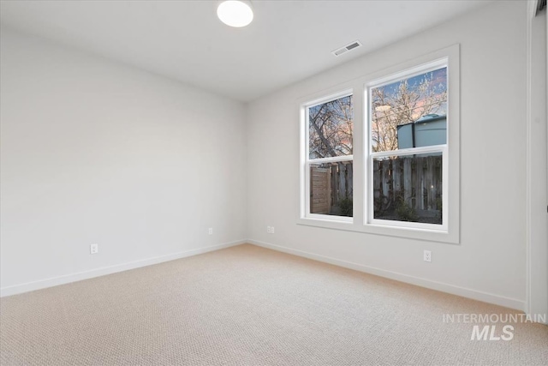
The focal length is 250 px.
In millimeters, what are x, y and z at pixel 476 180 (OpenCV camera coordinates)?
(1971, -25, 2449)

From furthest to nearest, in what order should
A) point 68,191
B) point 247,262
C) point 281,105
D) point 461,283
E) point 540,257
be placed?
point 281,105 > point 247,262 > point 68,191 > point 461,283 > point 540,257

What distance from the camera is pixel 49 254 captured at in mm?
2859

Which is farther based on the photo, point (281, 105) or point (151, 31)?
point (281, 105)

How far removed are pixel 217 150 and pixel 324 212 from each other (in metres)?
2.19

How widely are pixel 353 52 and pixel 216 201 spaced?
315cm

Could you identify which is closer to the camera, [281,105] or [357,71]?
[357,71]

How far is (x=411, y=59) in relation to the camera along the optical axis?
2.87m

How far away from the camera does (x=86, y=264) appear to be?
3.10 meters

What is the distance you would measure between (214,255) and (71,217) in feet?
6.46

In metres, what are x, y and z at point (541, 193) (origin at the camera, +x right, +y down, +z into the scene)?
(2.14, 0.08, 2.01)

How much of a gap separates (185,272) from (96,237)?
1.20 m

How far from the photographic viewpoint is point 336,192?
12.5ft

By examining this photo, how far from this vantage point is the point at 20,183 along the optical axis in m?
2.70

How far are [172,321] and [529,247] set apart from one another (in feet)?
9.89

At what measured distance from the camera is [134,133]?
11.6ft

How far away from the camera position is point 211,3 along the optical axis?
2.31 metres

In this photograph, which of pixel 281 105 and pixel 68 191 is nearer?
pixel 68 191

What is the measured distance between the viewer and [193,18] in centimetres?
252

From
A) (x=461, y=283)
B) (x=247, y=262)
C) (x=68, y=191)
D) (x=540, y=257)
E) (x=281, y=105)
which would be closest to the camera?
(x=540, y=257)

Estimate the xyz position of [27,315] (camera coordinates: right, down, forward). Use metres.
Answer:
(-2.15, 1.16, 2.20)

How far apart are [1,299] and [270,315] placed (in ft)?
8.88

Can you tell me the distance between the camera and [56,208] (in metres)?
2.92
